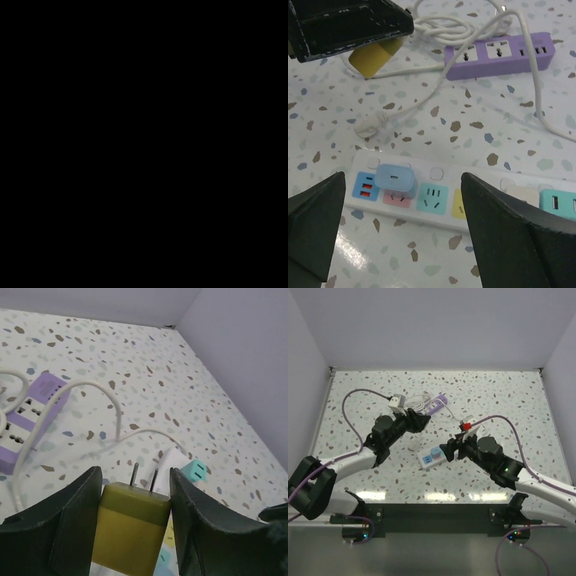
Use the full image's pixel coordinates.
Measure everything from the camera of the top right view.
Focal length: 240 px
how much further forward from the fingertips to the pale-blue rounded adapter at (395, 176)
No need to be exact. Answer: About 6 cm, forward only.
